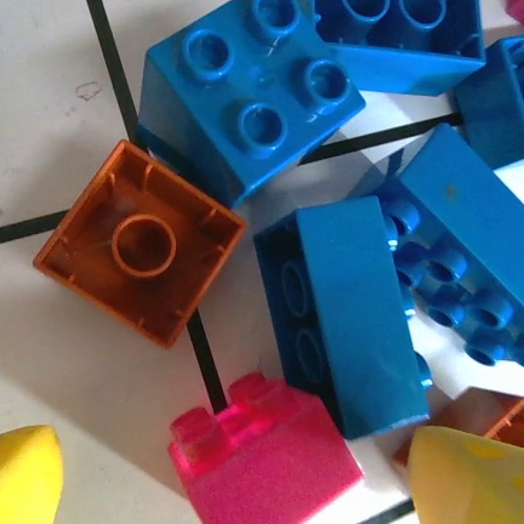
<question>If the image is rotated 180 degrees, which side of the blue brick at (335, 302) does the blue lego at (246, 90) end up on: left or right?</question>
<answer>Right.</answer>
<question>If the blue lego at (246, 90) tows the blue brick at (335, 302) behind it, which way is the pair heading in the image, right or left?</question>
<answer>Left.</answer>
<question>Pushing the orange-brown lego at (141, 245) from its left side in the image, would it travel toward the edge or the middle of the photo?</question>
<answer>The middle.</answer>
